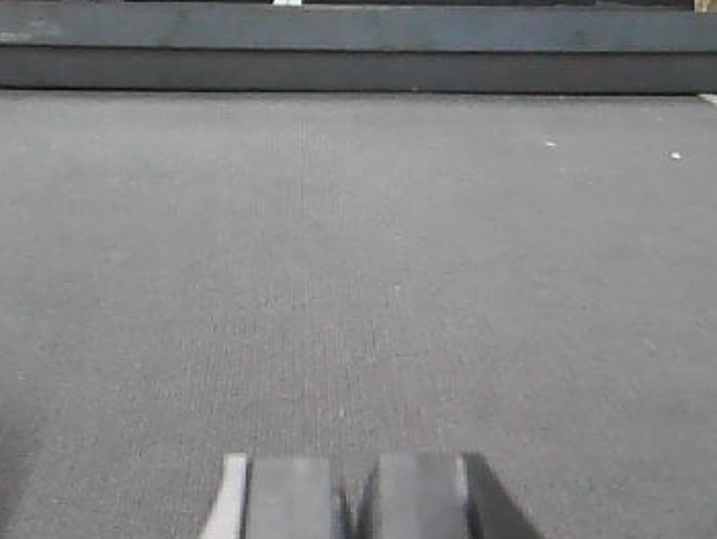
1. Could you tell me how far apart the spot at (623, 228) and the spot at (242, 72) really are?
A) 2.054 m
B) 0.498 m
C) 1.012 m
D) 4.172 m
B
2. Could you tell me how far apart the spot at (478, 367) and the spot at (662, 167) really are?
A) 0.568 m
B) 0.886 m
C) 0.364 m
C
3. Could you tell me how far apart the spot at (39, 415) and the spot at (128, 87) really are?
A) 0.647 m
B) 0.373 m
C) 1.123 m
A
4. What is the distance between the camera and the spot at (623, 228)?
A) 1.184 m
B) 0.646 m
C) 0.353 m
D) 0.192 m
B
5. Estimate the camera's range to the spot at (128, 87).
A) 4.066 m
B) 1.019 m
C) 2.035 m
D) 0.510 m
B
6. Which of the spot at (662, 167) and the spot at (283, 447) is the camera farther from?
A) the spot at (662, 167)
B) the spot at (283, 447)
A
7. The spot at (242, 72) or the spot at (39, 415): which one is nearer the camera?
A) the spot at (39, 415)
B) the spot at (242, 72)
A
